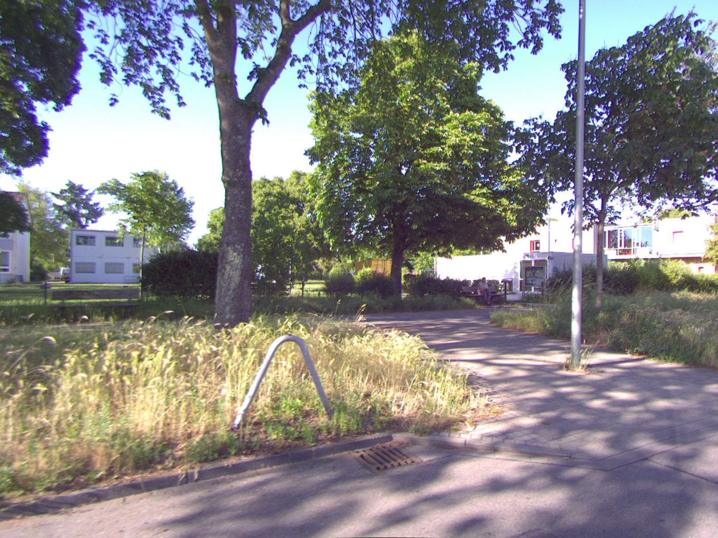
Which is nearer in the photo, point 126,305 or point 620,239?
point 126,305

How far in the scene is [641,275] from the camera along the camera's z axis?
24.8 metres

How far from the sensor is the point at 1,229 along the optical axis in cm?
1176

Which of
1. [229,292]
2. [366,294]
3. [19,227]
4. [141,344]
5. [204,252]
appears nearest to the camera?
[141,344]

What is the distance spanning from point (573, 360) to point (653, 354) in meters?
2.12

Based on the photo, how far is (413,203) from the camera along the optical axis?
51.2 feet

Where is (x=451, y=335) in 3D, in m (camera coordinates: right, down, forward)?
(1.98, 1.37, 9.34)

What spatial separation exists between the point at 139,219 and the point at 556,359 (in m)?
17.5

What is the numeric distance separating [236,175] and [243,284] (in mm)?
1521

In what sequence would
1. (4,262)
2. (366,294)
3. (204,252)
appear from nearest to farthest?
1. (204,252)
2. (366,294)
3. (4,262)

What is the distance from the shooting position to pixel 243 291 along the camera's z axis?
262 inches

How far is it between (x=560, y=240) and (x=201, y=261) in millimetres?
49537

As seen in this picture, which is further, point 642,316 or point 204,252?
point 204,252

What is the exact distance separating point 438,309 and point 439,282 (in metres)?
3.26

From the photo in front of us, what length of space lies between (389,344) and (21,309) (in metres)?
10.2

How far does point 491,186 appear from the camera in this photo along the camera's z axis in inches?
748

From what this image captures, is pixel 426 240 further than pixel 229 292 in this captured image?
Yes

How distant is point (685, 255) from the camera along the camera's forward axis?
43.4 meters

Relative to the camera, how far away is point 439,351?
774 cm

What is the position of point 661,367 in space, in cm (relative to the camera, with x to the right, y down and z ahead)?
(488, 153, 679)

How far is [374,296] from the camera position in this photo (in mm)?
16316

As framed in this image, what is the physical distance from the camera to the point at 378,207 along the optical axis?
17273 millimetres

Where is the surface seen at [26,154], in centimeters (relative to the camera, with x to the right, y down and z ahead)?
(-1097, -363, 1547)
